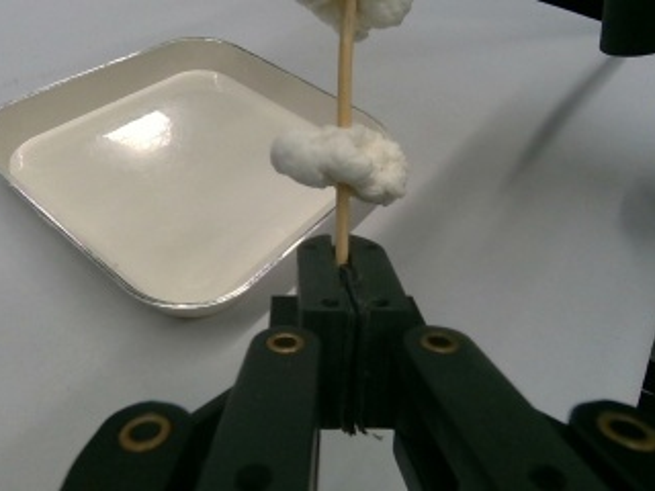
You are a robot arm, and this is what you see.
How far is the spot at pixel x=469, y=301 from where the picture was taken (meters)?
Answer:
0.191 m from the camera.
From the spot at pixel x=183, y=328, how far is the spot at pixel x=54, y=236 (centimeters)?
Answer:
approx 7.0 cm
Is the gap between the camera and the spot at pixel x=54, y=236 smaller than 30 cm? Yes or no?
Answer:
yes
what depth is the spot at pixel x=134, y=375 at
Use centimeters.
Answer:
14.4 cm from the camera.
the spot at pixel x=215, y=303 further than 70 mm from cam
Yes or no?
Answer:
yes
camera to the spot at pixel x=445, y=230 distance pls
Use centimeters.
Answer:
About 21.7 cm.
